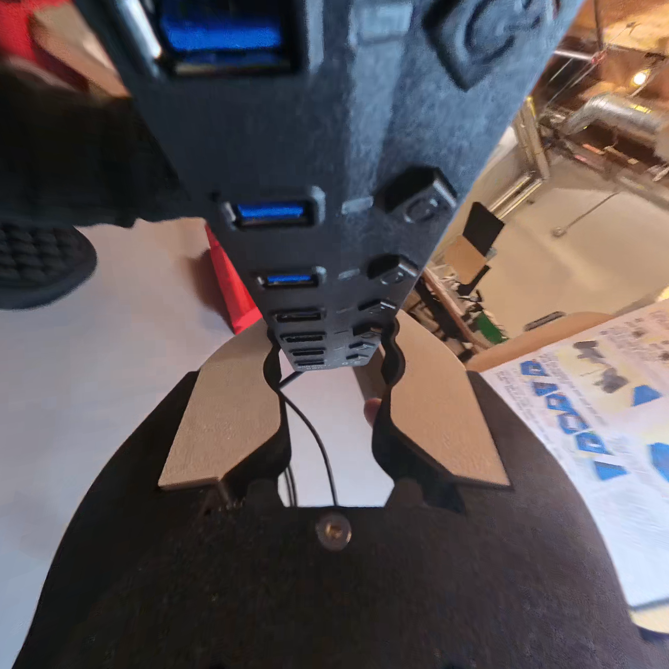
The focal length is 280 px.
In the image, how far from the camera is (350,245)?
6.2 cm

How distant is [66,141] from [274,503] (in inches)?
10.45

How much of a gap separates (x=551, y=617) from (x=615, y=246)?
206.09 inches

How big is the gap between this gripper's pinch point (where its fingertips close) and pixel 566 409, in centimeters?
42.1

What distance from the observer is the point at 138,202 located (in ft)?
0.67

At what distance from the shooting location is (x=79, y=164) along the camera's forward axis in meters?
0.19

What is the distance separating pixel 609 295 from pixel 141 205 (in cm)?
495.6

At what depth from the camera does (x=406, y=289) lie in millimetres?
82

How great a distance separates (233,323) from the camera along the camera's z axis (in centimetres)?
36.2

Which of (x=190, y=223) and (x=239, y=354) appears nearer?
(x=239, y=354)

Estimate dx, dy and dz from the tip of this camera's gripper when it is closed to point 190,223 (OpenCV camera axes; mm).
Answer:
(-239, -178, 324)

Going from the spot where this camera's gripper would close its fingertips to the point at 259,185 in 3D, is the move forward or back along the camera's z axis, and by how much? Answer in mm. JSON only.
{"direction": "back", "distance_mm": 98}

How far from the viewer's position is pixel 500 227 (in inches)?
68.50

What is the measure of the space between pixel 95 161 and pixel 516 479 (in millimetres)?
283

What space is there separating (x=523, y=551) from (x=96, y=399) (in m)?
0.29

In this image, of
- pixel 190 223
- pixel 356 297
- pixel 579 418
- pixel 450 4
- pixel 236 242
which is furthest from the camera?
pixel 190 223

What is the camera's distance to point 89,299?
0.28 meters

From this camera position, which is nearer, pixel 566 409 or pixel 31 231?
pixel 31 231

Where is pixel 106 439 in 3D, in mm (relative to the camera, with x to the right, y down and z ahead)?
(-179, 82, 220)

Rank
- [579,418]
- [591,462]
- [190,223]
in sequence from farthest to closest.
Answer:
[190,223] → [579,418] → [591,462]

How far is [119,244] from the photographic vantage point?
0.34m

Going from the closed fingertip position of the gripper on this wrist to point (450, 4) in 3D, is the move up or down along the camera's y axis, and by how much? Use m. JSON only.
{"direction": "up", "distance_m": 0.029}

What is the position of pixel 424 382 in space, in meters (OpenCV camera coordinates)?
(0.028, 0.015, 0.087)

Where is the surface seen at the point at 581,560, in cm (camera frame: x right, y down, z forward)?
(4.3, 4.0, 4.9)

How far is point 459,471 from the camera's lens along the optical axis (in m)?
0.06

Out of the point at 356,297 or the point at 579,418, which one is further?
the point at 579,418

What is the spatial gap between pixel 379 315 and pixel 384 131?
0.06 metres
